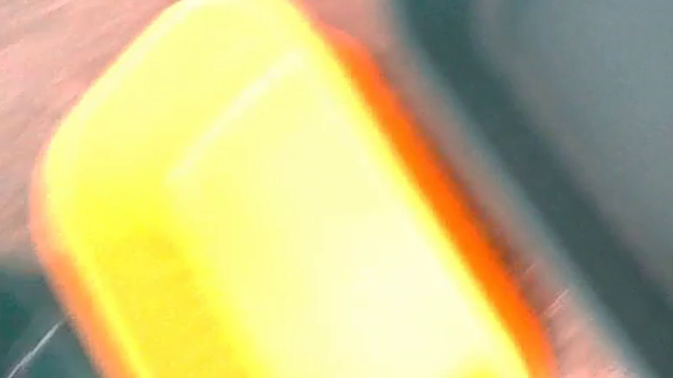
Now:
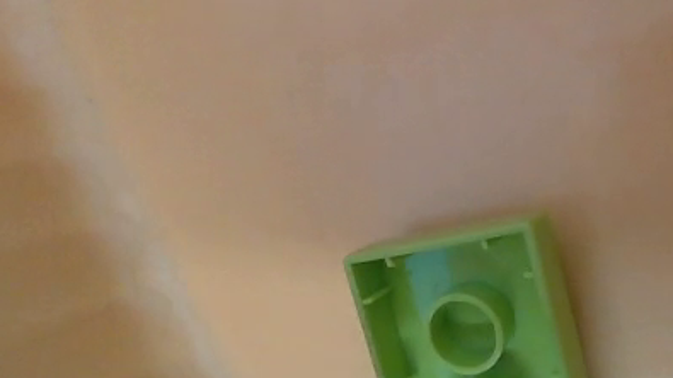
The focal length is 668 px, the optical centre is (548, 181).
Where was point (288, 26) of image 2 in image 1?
[276, 204]
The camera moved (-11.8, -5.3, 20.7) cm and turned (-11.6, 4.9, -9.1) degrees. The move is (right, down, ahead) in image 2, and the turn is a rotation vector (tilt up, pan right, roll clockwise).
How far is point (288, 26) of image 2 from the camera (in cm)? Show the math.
Same point in image 1: (276, 204)
Lens distortion: small
With the camera's turn undone = (276, 204) rotated by (11.6, -4.9, 9.1) degrees = (211, 15)
Disparity in x = 211 - 288 = -77 px
Pixels from centre = 211 - 548 = -337 px
Depth = (focal length × move right - pixels from centre × move ahead) / disparity = (668 × (-11.8) - (-337) × 20.7) / (-77) = (-7882.4 - (-6975.9)) / (-77) = -906.5 / (-77) = 11.8 cm
